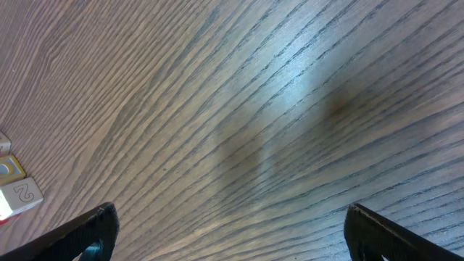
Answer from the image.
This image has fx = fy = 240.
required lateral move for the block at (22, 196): left
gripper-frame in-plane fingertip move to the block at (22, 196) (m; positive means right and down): [-0.224, 0.098]
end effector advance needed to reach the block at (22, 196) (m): 0.124
